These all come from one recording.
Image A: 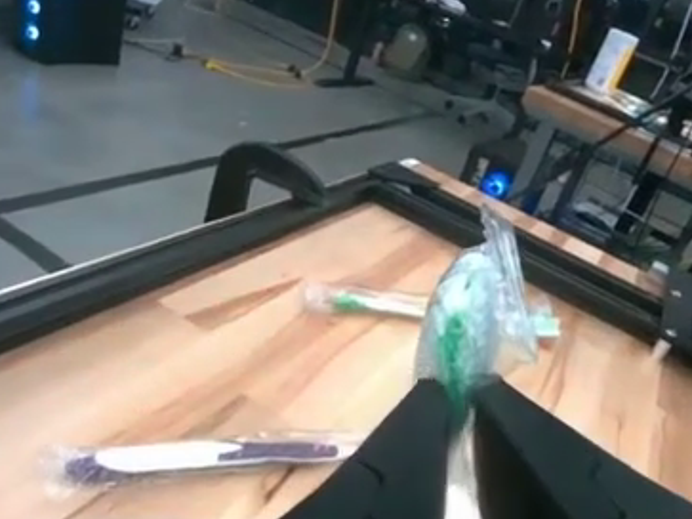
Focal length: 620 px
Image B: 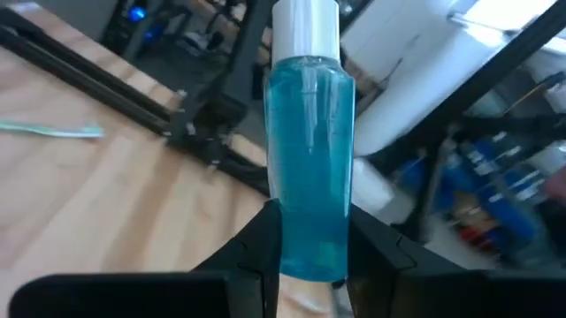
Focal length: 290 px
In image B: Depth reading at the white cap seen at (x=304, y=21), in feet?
0.3

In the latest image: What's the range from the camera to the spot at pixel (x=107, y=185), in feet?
1.3

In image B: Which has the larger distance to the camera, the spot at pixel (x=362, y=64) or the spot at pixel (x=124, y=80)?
spot at pixel (x=362, y=64)

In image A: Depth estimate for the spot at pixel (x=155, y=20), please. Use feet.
14.4

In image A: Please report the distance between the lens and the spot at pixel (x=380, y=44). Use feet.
15.3

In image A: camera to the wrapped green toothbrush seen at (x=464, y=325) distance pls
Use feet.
0.3

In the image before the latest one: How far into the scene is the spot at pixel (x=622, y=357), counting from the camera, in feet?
1.6

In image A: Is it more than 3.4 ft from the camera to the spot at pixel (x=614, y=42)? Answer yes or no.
yes

